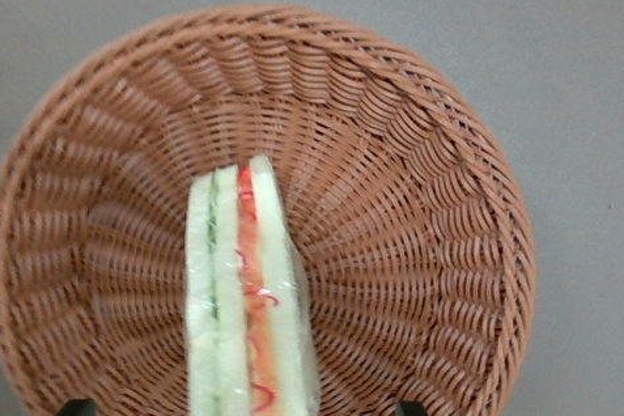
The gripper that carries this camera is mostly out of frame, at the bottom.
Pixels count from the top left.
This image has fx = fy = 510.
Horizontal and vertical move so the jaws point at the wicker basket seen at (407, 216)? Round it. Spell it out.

Three inches right, then two inches up.

